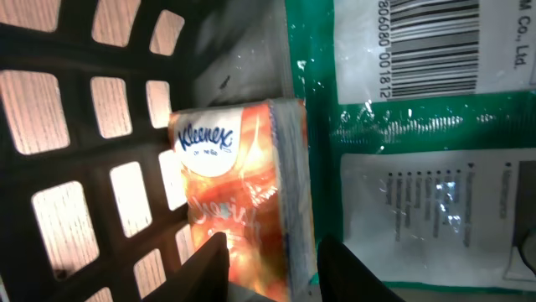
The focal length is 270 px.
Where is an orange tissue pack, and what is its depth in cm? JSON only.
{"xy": [240, 143], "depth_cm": 9.1}
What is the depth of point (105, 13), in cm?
8.1
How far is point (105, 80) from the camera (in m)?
0.088
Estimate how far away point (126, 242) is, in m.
0.094
